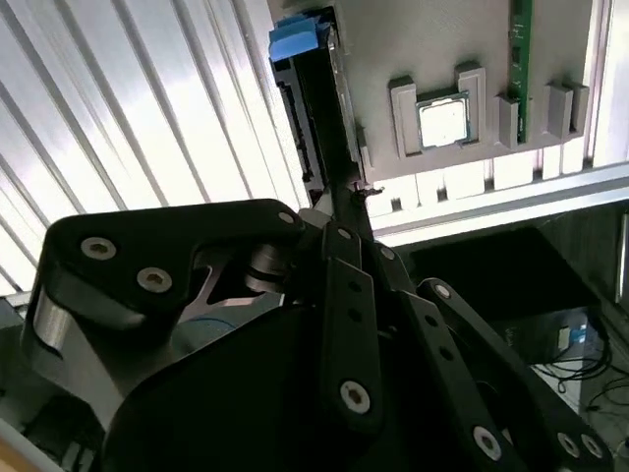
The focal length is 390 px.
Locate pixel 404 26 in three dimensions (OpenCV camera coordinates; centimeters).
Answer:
(6.1, -14.0, 26.0)

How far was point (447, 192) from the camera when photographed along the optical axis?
0.333 m

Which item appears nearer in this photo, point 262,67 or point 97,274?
point 97,274

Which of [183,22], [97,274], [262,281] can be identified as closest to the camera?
[97,274]

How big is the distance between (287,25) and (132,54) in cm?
20.1

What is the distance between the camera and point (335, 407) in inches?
2.37

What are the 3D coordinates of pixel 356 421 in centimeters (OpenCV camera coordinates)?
(0.7, 2.9, 6.0)

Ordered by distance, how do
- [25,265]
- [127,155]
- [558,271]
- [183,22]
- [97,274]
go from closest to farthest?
[97,274]
[183,22]
[127,155]
[25,265]
[558,271]

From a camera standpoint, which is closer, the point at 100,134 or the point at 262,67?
the point at 262,67

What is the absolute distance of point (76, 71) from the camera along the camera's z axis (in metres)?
0.287

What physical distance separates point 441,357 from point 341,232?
5.0cm

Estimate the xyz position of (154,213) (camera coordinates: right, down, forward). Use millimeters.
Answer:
(-36, -5, 89)

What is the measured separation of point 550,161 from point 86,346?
0.348 m

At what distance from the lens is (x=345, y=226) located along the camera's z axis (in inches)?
4.92

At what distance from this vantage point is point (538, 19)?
254mm

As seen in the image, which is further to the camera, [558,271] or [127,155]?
[558,271]

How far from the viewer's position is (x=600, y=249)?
1.320 m

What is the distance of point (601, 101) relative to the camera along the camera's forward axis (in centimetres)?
28.8

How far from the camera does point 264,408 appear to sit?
2.50 inches

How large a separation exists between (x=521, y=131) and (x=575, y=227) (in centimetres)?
124.2

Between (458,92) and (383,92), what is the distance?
0.171ft

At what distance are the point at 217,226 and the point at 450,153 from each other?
10.03 inches

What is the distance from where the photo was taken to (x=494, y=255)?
4.032 feet
